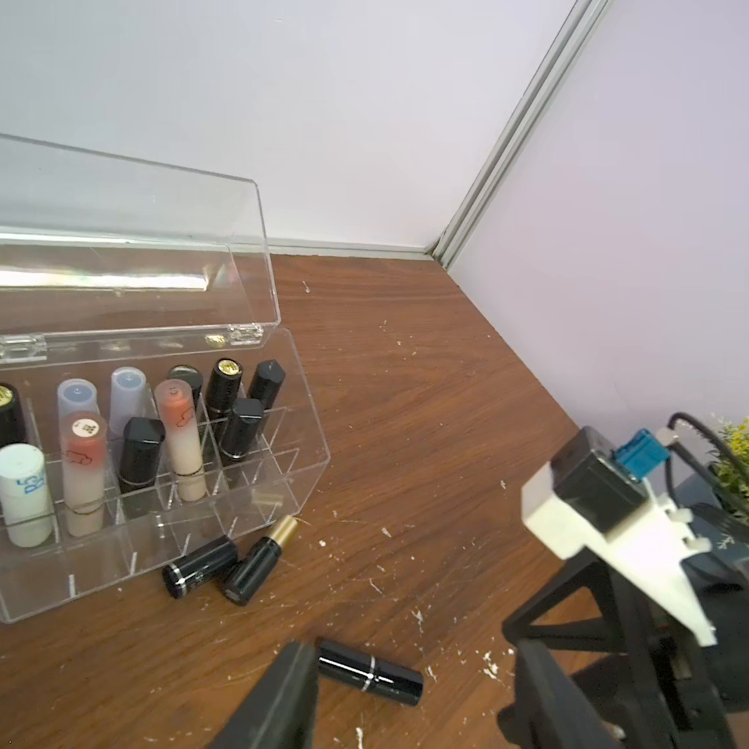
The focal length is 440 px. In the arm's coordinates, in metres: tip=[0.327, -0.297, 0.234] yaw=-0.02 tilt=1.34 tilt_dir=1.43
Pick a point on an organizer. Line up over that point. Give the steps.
Organizer: at (259, 517)
Going straight down, the gripper lands: below the image
Offset right in the image: about -0.018 m
Offset up in the image: about 0.144 m
Image right, in the arm's axes = (cos(yaw), sin(yaw)) = (cos(-0.02), sin(-0.02)) = (1.000, -0.020)
Image up, in the arm's axes = (-sin(yaw), cos(yaw)) = (0.020, 1.000)
Move = offset right * image right + offset up * image up = -0.018 * (1.000, -0.020) + 0.144 * (0.020, 1.000) = (-0.015, 0.144) m
New position = tip + move = (0.327, -0.297) + (-0.015, 0.144) = (0.312, -0.153) m
Distance to move = sqrt((-0.015)^2 + 0.144^2) = 0.145 m
Already lined up (within 0.02 m)? 0.145 >= 0.02, so no
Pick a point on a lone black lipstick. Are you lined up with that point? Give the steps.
Lone black lipstick: at (368, 672)
Going straight down, the gripper lands: below the image
Offset right in the image: about 0.073 m
Offset up in the image: about 0.064 m
Image right, in the arm's axes = (cos(yaw), sin(yaw)) = (cos(-0.02), sin(-0.02)) = (1.000, -0.020)
Image up, in the arm's axes = (-sin(yaw), cos(yaw)) = (0.020, 1.000)
Move = offset right * image right + offset up * image up = 0.073 * (1.000, -0.020) + 0.064 * (0.020, 1.000) = (0.074, 0.063) m
New position = tip + move = (0.327, -0.297) + (0.074, 0.063) = (0.401, -0.234) m
Distance to move = sqrt(0.074^2 + 0.063^2) = 0.097 m
Lined up (within 0.02 m)? 0.097 >= 0.02, so no
